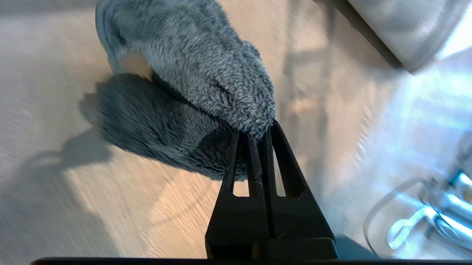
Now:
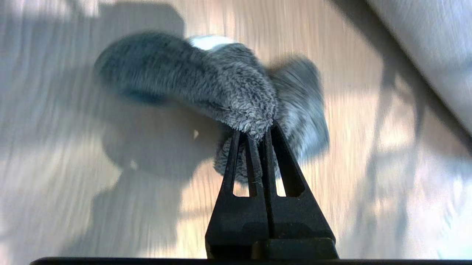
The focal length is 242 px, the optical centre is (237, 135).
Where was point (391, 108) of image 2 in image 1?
[302, 5]
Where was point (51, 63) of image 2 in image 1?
out of view
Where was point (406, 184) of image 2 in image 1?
[324, 86]
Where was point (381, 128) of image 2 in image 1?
[293, 26]
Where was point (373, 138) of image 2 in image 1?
[286, 37]
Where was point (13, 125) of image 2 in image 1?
out of view
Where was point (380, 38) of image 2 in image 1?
out of view
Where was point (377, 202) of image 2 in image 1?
[297, 102]
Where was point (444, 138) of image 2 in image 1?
[357, 43]
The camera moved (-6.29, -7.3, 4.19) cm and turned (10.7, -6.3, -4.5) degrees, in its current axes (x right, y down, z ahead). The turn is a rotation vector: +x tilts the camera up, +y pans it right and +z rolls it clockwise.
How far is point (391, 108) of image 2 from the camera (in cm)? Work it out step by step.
In image 1: (302, 5)
Lens distortion: small
Corrected for the turn = (302, 5) rotated by (-10.7, 6.3, 4.5) degrees = (333, 61)
Parallax in x = 333 - 391 = -58 px
Pixels from centre = 333 - 237 = 96 px
Depth = (focal length · move right - pixels from centre · move ahead) / parallax = (242 · (-6.29) - 96 · 4.19) / (-58) = (-1522.18 - 402.24) / (-58) = -1924.42 / (-58) = 33.2 cm
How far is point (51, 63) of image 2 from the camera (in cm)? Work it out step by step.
In image 1: out of view, so can't triangulate
Estimated depth ≈ 16.1 cm
